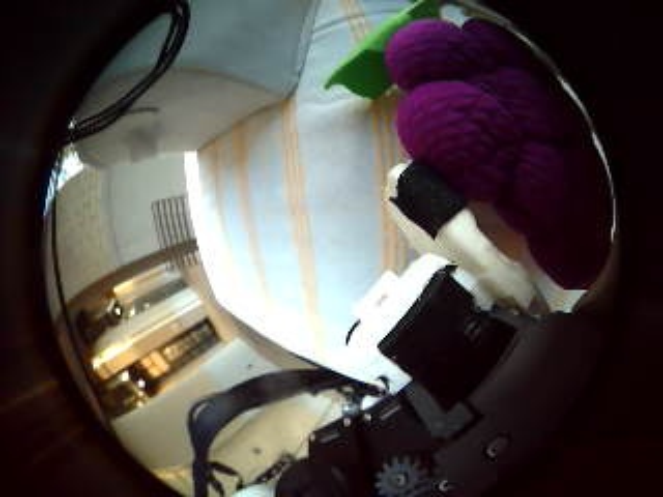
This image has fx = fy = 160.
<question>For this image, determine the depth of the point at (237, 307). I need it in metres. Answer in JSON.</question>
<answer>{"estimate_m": 0.234}</answer>
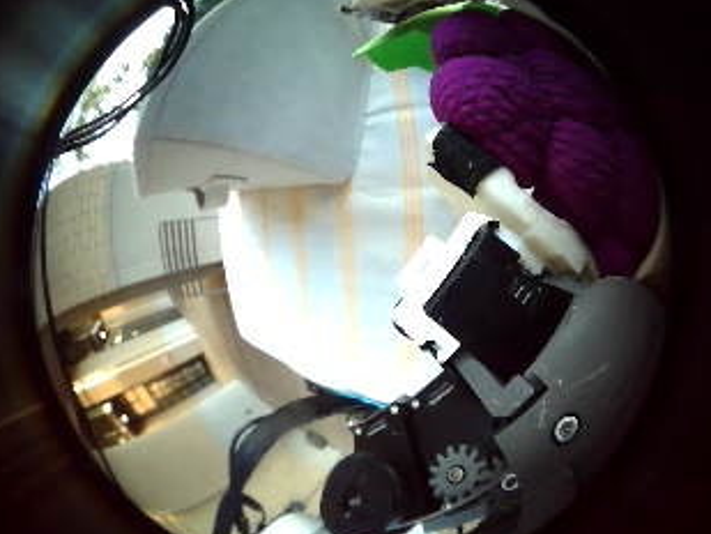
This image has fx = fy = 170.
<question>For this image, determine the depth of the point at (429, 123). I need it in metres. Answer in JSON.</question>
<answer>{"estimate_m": 0.111}</answer>
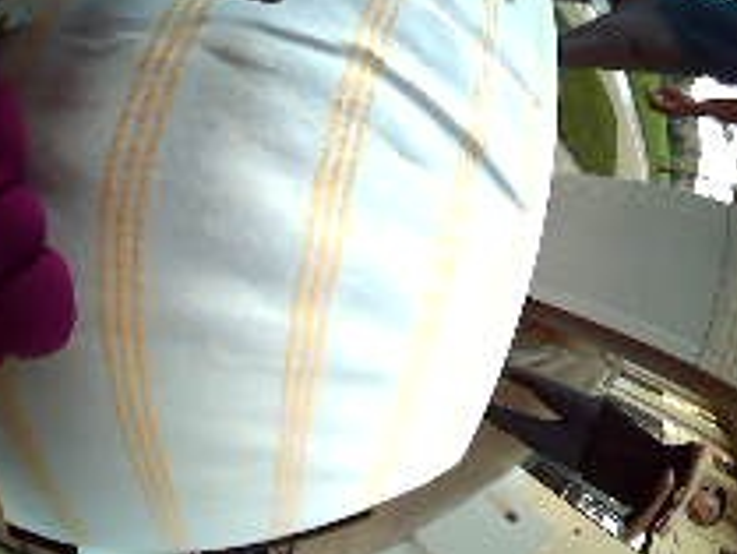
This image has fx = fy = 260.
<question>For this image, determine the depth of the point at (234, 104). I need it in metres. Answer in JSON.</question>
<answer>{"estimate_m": 0.064}</answer>
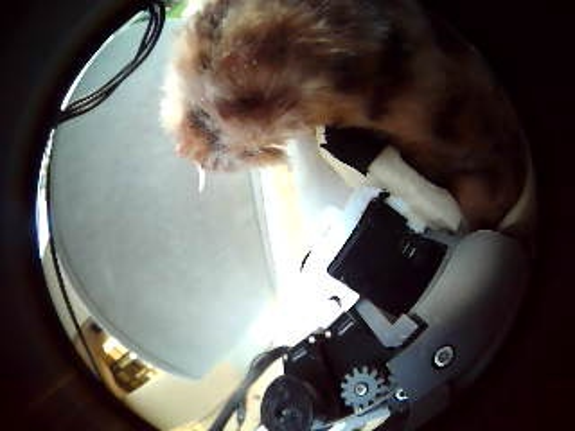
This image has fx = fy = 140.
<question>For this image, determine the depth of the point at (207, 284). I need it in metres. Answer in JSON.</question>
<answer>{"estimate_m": 0.085}</answer>
